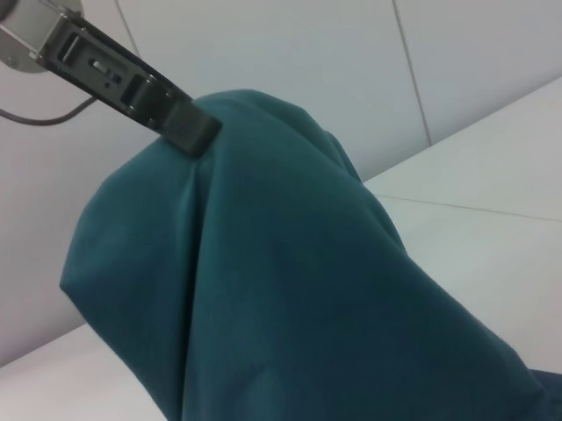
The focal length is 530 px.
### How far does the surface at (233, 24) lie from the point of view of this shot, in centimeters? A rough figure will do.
77

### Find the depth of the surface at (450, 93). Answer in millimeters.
917

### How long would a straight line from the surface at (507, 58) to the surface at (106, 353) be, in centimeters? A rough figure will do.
81

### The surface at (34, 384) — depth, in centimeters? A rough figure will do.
57

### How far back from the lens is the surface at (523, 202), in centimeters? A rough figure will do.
56

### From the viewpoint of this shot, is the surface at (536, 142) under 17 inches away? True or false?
False

